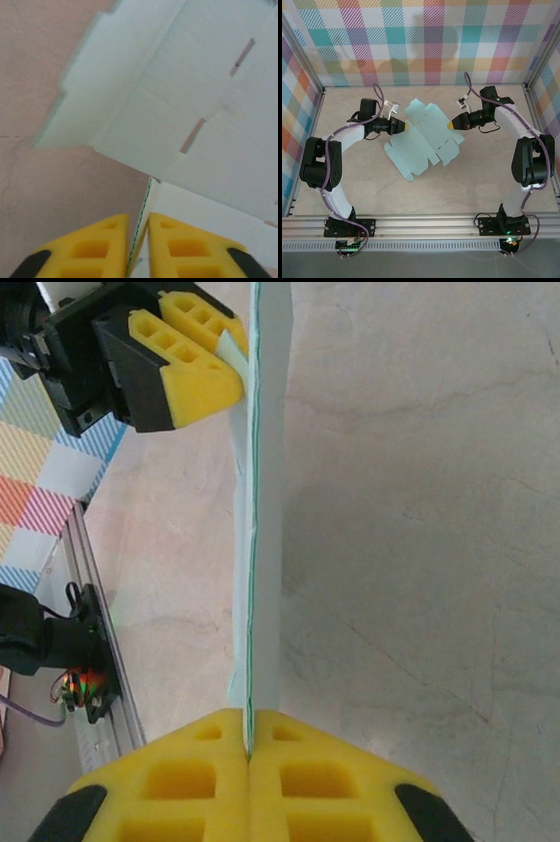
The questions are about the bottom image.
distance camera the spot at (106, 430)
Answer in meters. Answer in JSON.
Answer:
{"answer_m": 0.740}
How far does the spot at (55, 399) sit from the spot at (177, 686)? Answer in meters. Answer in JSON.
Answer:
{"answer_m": 0.290}
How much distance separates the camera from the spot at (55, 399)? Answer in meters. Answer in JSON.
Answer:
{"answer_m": 0.236}
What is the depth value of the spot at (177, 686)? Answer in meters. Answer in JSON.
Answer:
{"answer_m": 0.437}
